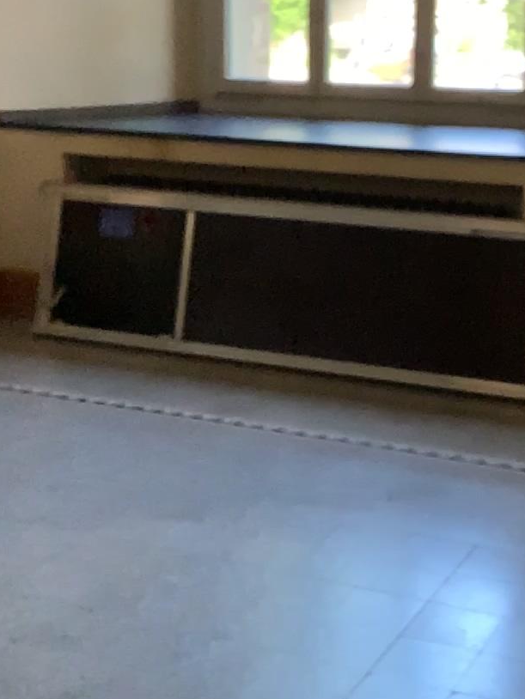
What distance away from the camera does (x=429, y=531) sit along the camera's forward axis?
12.7 ft

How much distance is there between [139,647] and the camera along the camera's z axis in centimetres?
324

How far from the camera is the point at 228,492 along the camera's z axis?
165 inches

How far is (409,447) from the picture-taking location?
4.58m

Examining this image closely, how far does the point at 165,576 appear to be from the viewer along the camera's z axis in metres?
3.61
